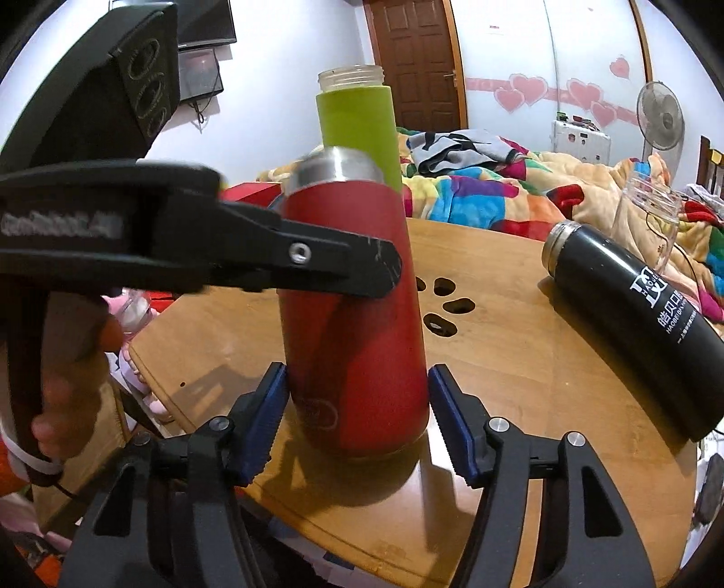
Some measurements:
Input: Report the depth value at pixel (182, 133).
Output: 97.0 cm.
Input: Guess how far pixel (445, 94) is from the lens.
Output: 196.1 cm.
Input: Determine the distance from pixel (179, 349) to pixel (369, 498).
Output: 19.8 cm.
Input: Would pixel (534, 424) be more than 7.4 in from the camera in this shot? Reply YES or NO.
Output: NO.
